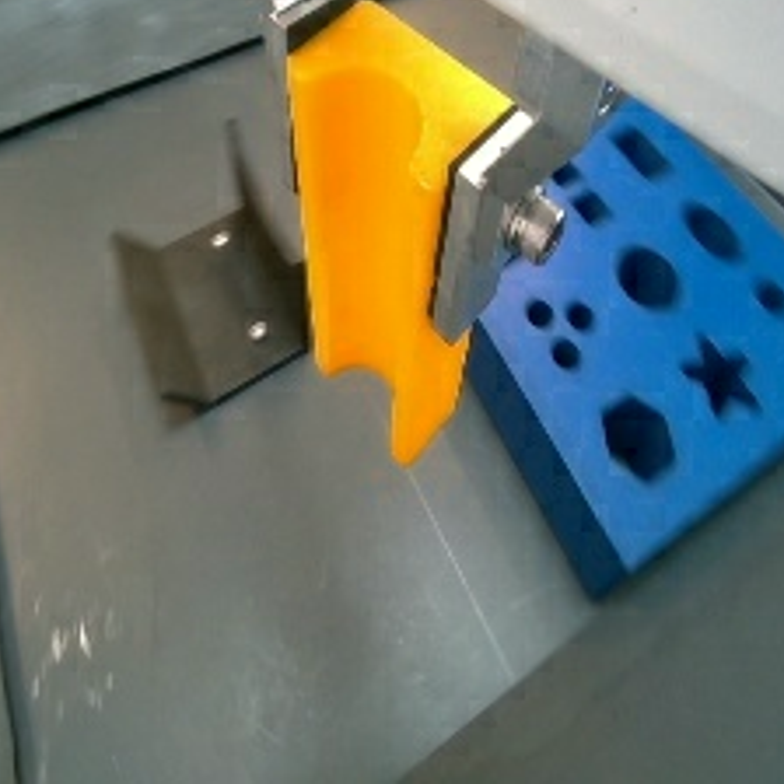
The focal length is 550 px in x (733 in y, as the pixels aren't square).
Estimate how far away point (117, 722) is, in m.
0.296
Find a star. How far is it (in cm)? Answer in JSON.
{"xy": [719, 376], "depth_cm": 34.1}
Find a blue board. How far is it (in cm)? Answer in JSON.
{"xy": [638, 379], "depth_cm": 33.5}
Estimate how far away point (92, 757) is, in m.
0.289
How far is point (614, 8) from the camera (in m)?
0.068
